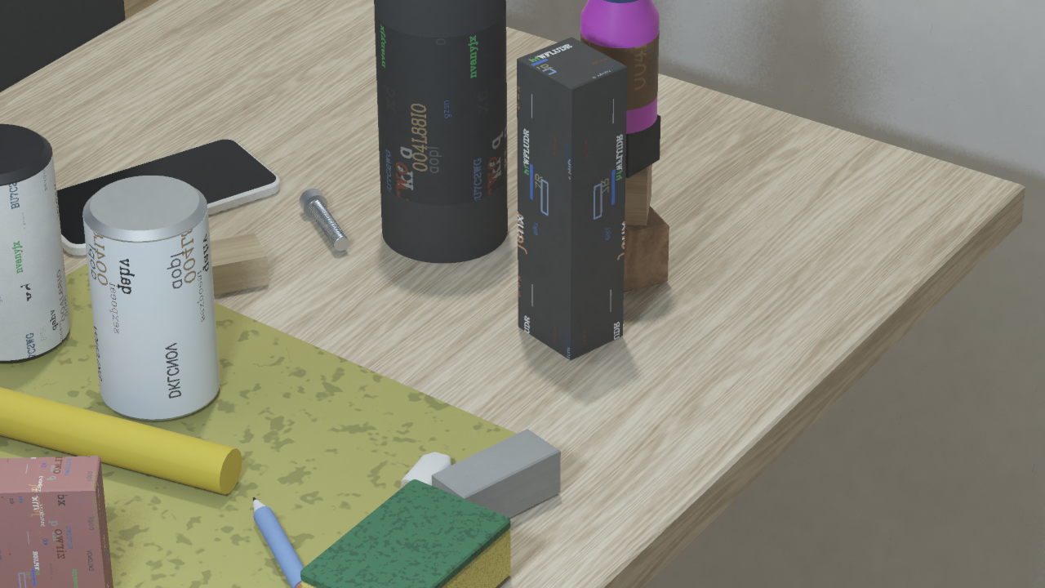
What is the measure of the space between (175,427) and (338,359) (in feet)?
0.354

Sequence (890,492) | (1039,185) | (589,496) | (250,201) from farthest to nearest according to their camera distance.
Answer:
(890,492) → (1039,185) → (250,201) → (589,496)

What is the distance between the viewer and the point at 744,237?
176.4 centimetres

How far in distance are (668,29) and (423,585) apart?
0.717 meters

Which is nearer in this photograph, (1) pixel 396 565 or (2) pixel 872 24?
(1) pixel 396 565

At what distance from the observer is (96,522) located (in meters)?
1.414

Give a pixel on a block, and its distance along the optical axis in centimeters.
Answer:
(505, 474), 150.9 centimeters

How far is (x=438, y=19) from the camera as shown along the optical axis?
1654 millimetres

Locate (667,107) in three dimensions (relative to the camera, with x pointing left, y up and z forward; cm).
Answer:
(-9.4, 12.1, 190.2)

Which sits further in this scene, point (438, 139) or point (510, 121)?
point (510, 121)

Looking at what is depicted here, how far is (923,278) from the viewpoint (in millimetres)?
1724

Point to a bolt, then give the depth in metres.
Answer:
[323, 218], 1.761 metres

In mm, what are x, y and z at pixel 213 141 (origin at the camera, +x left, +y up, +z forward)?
(195, 96, 1849)

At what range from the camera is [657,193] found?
71.21 inches

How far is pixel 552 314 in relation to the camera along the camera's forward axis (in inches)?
64.87

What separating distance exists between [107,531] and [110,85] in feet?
1.796

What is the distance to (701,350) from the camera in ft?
5.444

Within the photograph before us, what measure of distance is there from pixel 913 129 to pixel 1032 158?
0.286 ft

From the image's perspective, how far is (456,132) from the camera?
1.694 m
